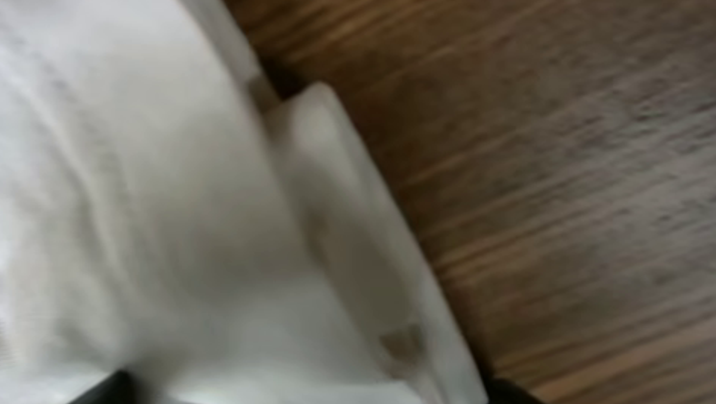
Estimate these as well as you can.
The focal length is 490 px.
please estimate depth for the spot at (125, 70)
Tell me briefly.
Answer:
About 0.069 meters from the camera.
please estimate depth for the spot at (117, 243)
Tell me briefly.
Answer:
About 0.077 meters from the camera.
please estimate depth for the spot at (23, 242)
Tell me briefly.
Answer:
About 0.077 meters from the camera.
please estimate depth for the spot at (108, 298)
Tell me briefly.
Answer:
About 0.080 meters from the camera.
